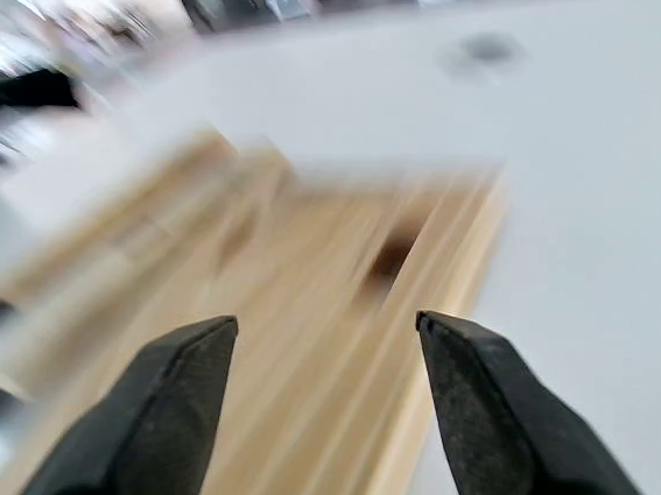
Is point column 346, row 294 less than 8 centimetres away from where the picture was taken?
nope

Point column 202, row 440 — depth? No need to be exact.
approximately 7 centimetres

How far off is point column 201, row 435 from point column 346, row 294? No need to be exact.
approximately 8 centimetres

